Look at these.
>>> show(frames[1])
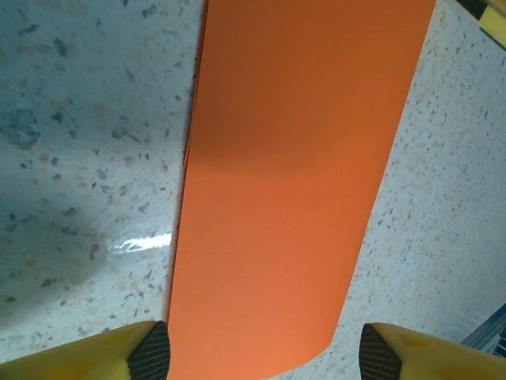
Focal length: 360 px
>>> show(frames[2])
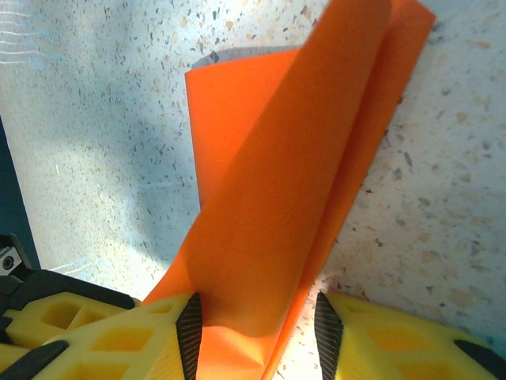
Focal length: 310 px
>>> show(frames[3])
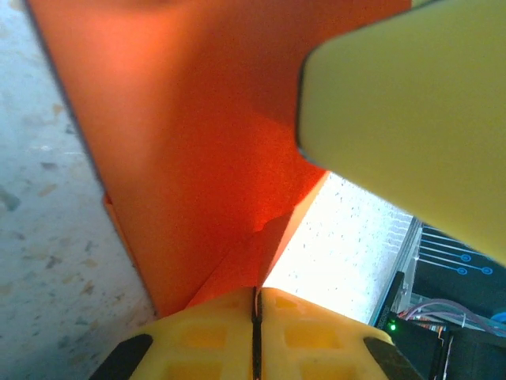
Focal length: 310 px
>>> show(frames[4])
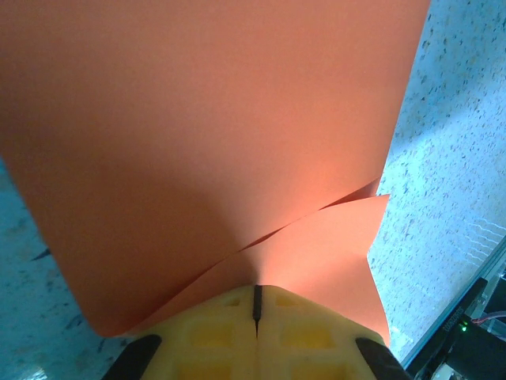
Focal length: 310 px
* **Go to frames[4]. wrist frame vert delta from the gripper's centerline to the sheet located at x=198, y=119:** 0.058 m up
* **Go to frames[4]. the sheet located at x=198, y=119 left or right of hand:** left
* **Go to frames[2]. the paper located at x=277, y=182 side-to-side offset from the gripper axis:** 0.005 m right
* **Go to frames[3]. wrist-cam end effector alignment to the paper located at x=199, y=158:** 0.015 m left and 0.044 m up
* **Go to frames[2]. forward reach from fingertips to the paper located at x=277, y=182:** 0.006 m
